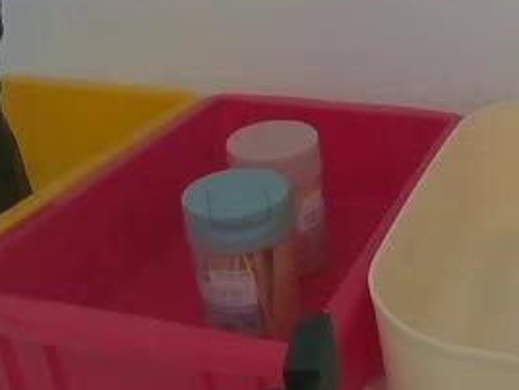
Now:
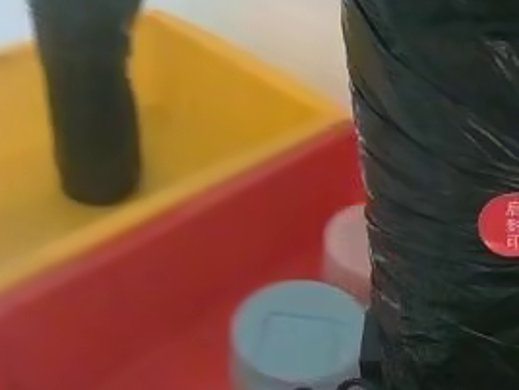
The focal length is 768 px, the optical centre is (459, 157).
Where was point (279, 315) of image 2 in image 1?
[214, 189]
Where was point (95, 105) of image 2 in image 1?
out of view
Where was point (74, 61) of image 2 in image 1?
out of view
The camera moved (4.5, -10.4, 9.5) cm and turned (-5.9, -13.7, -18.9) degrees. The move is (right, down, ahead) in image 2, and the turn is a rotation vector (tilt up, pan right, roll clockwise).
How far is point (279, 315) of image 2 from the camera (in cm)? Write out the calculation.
Match in image 1: (214, 189)
Lens distortion: small
With the camera's turn undone = (214, 189) rotated by (5.9, 13.7, 18.9) degrees = (417, 63)
Disparity in y = 63 - 315 = -252 px
Pixels from centre = 63 - 157 = -94 px
Depth = (focal length · move down - pixels from centre · move ahead) / disparity = (768 · (-10.4) - (-94) · 9.5) / (-252) = (-7987.2 - (-893)) / (-252) = -7094.2 / (-252) = 28.2 cm
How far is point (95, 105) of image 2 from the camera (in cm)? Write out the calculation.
Match in image 1: out of view, so can't triangulate
Depth ≈ 39.6 cm
